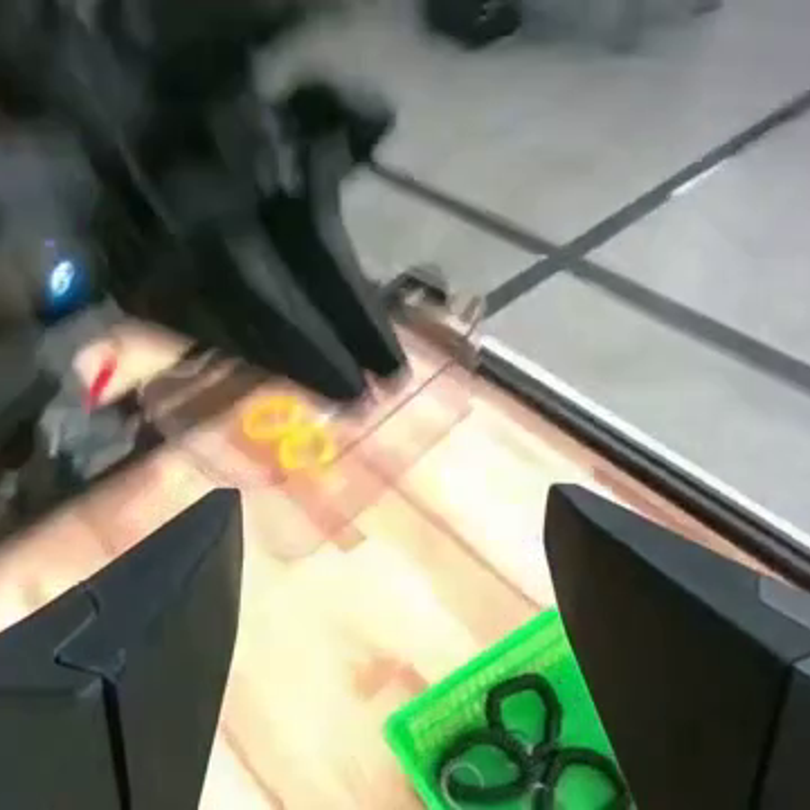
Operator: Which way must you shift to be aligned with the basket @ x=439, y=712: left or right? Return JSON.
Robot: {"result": "right"}
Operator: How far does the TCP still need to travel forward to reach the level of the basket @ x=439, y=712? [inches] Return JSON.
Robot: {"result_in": 9.5}
